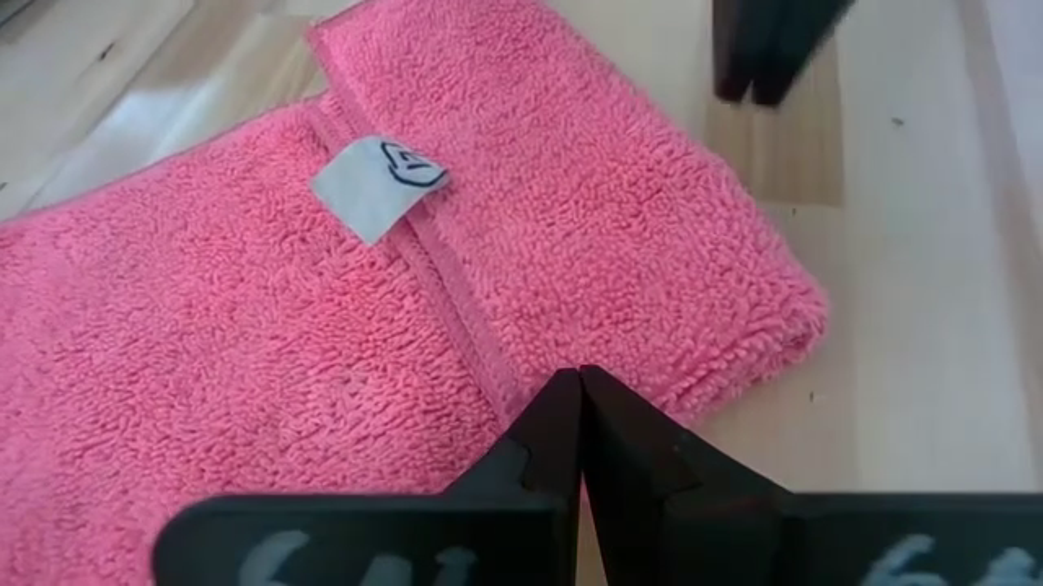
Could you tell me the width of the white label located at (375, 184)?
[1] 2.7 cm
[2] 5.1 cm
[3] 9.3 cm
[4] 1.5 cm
[1]
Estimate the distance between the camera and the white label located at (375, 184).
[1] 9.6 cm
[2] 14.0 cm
[2]
